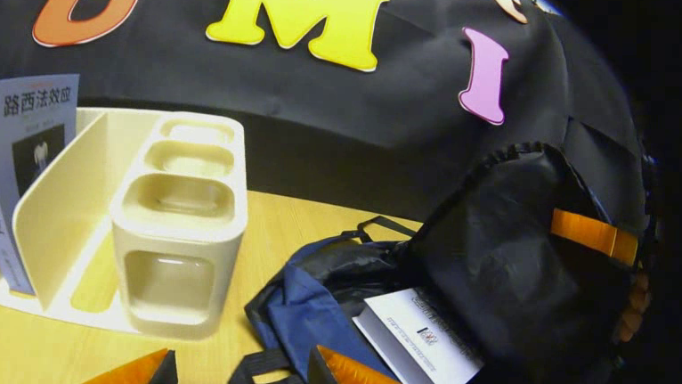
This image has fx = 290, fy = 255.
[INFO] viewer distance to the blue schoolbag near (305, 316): 25.7 cm
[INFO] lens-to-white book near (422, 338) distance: 28.2 cm
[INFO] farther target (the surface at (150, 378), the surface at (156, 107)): The surface at (156, 107)
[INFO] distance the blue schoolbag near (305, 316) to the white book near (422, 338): 14.7 cm
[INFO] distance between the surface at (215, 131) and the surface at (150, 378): 31.2 cm
